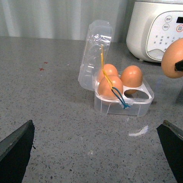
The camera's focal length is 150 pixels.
up or down, gripper frame, gripper line to the egg at [180, 57], how far
Tell me briefly.
Just 0.006 meters up.
Which way is the egg at [180, 57], left or right of the gripper jaws? Tell me briefly.
Right, that's it.
Current distance from fingertips to the box at [124, 105]? Tell me briefly.
I estimate 0.148 meters.
Teleop check — nudging the hand 0.18 meters forward, would it still be short of the egg at [180, 57]? (Y/N)
N
